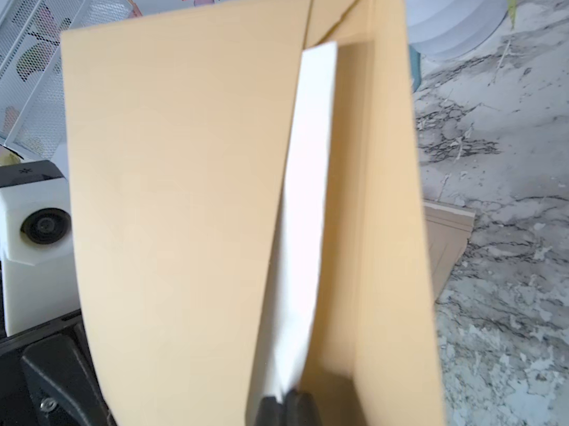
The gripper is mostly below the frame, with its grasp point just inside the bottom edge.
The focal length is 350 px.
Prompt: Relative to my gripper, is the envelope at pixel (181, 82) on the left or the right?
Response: left

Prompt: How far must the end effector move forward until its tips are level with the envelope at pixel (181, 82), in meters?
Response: 0.041

